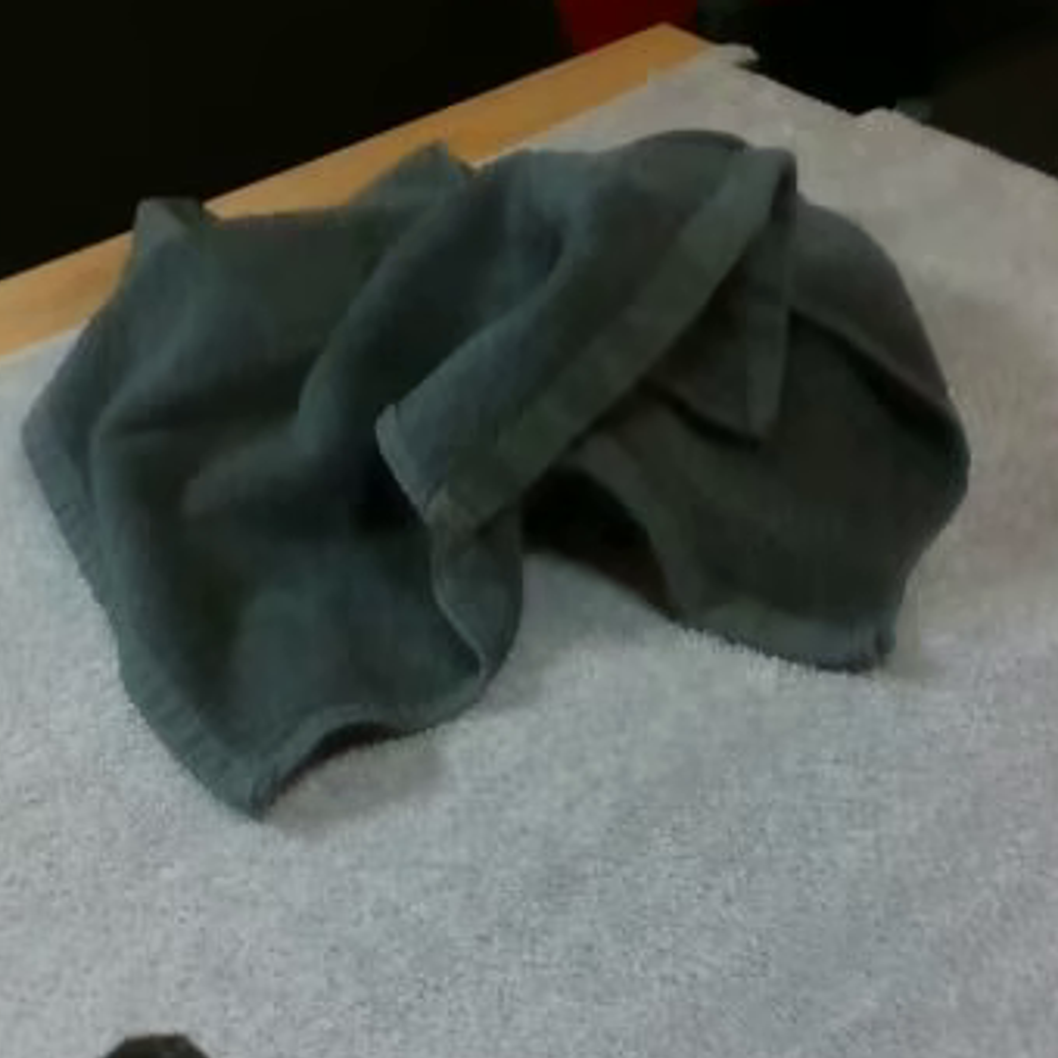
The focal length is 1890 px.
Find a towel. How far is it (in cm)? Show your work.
Position in the image: (294, 437)
Edges: (69, 538), (922, 334)
Apparent span = sqrt((922 - 69)^2 + (538 - 334)^2) = 877 px
Actual span ≈ 27.9 cm
Distance = focal length * actual span / apparent span = 1890 * 27.9 / 877 = 60.1 cm
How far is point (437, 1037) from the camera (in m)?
0.450
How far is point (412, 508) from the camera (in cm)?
56.6
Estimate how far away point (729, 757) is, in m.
0.518
